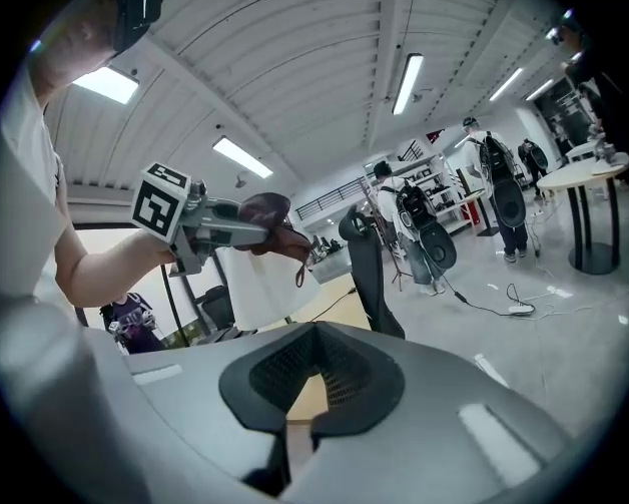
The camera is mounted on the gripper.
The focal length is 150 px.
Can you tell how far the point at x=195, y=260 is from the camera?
around 19.7 cm
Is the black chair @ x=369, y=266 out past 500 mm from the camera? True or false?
true
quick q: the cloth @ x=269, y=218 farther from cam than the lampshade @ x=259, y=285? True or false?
false
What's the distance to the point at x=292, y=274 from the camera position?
around 29.0 cm
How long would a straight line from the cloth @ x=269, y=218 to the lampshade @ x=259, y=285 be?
around 12.3 cm
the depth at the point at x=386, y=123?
around 252.1 cm
